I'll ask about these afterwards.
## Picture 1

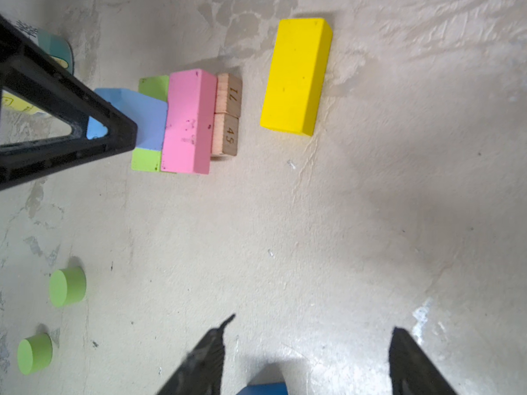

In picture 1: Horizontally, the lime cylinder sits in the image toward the left.
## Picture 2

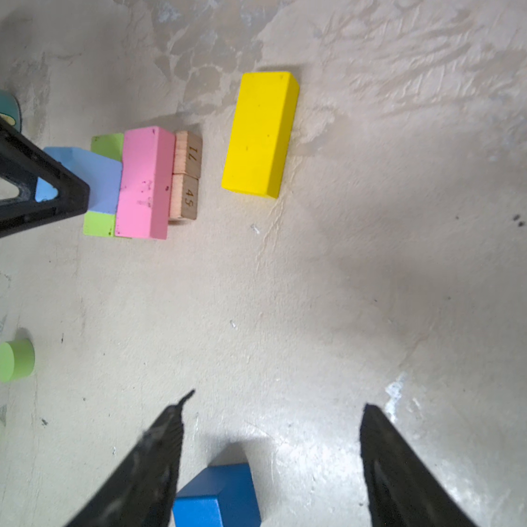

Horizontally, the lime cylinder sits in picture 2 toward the left.
